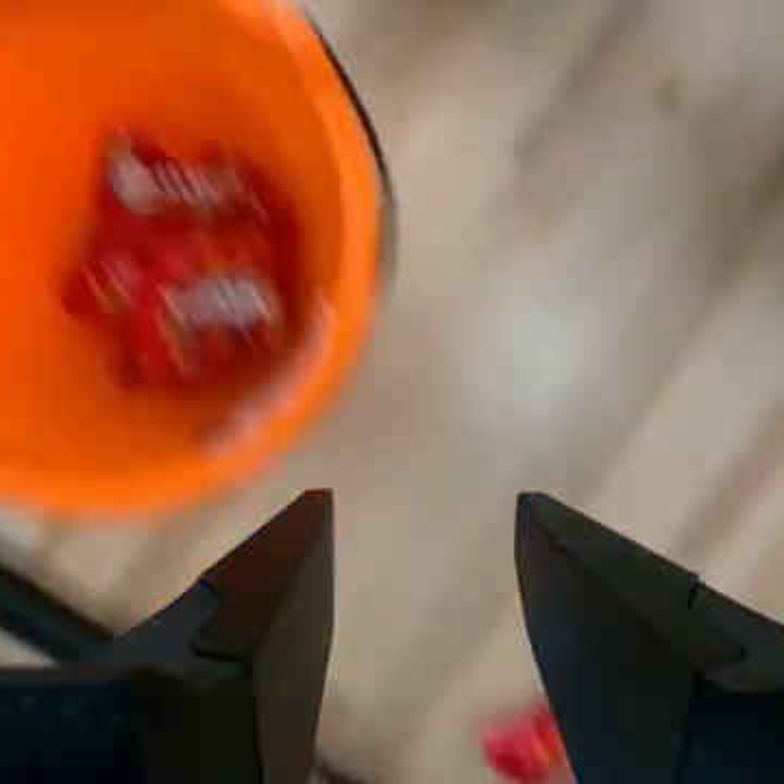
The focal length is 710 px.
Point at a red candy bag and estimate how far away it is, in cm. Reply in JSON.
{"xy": [175, 286], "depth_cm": 28.1}
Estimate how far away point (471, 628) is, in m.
0.35
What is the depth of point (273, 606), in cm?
6.8
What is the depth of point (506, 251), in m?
0.34
